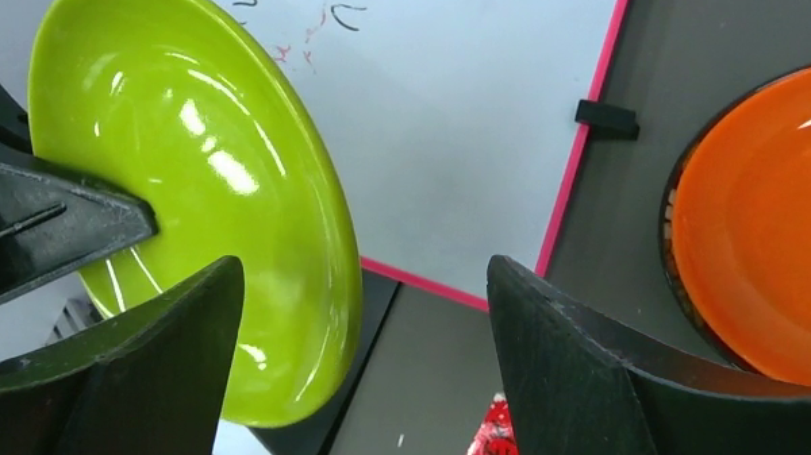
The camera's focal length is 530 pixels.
Looking at this image, which object is closer to the gripper's fingertips: the whiteboard at pixel (437, 7) or the lime plate at pixel (157, 99)?

The lime plate

Tell me: right or left, which way does the orange plate at pixel (744, 193) have to move to be centred across the width of the photo?

Left

Is the lime plate at pixel (157, 99) down or up from the orange plate at pixel (744, 193), going by the image?

Up

